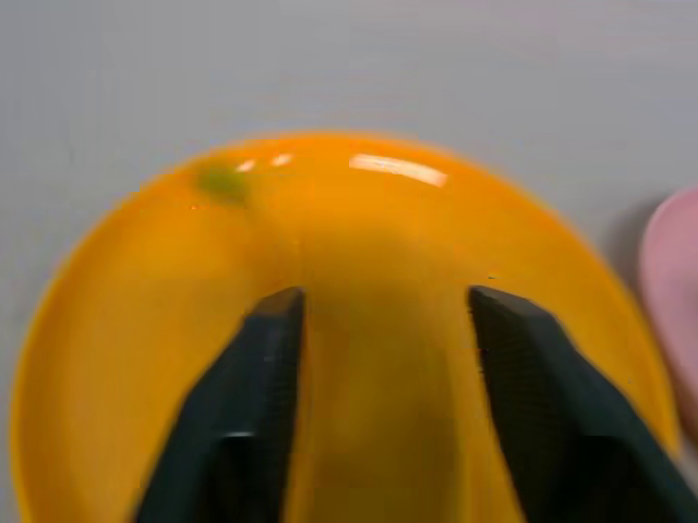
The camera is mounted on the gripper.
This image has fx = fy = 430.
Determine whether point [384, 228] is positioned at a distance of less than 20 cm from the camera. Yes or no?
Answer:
Yes
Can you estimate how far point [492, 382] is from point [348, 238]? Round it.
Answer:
8 cm
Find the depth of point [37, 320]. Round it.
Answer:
12 cm
